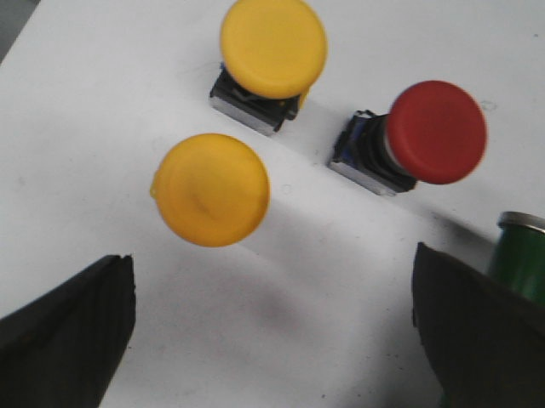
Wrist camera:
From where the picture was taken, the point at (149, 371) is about 20.0 cm away.
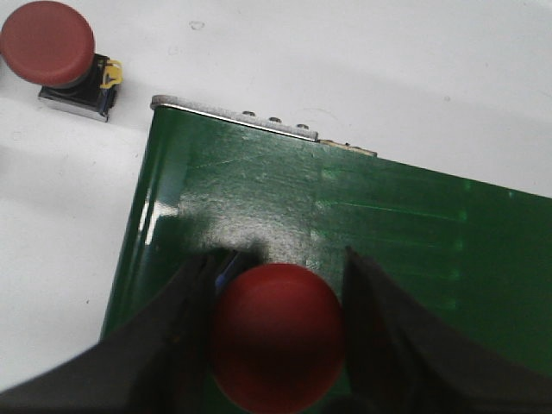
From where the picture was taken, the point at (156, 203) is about 19.2 cm away.
